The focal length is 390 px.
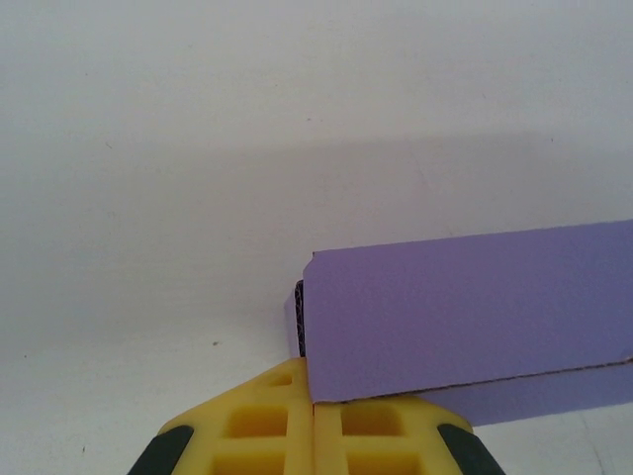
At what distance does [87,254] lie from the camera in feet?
0.625

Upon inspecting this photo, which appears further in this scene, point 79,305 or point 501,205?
point 501,205

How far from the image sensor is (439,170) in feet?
0.692

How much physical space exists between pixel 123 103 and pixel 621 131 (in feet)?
0.923

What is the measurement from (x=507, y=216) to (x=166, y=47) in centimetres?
20.8

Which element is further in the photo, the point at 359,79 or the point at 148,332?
the point at 359,79

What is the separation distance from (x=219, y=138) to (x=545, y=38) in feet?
0.663

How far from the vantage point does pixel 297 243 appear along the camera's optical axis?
0.199 metres

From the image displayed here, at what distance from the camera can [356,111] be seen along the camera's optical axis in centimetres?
21.3

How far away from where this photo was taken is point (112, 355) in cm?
18.3

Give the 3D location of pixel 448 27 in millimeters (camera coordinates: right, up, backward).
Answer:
(80, 124, -227)

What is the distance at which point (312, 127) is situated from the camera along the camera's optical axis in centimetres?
21.0

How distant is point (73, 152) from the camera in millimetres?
199

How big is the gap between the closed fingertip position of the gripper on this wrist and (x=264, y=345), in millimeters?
101

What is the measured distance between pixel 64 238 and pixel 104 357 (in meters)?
0.062

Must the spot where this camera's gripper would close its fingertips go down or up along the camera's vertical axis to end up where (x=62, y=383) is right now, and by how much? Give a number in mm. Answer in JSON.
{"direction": "down", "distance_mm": 34}

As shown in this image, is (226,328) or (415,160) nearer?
(226,328)

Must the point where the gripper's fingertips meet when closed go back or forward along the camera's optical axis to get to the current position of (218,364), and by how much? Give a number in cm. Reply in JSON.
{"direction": "forward", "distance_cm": 9.3}

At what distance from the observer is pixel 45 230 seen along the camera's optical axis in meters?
0.191

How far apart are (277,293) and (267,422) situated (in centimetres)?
12.2

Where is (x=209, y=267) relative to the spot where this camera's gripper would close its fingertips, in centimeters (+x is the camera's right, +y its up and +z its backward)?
(-5.4, 2.0, -10.0)

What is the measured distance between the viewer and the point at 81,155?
0.199 m

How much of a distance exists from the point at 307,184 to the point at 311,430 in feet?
0.506

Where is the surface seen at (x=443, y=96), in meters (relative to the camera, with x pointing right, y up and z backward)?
(0.074, 0.080, -0.219)

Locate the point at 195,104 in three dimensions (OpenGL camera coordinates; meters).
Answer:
(-0.063, 0.071, -0.208)
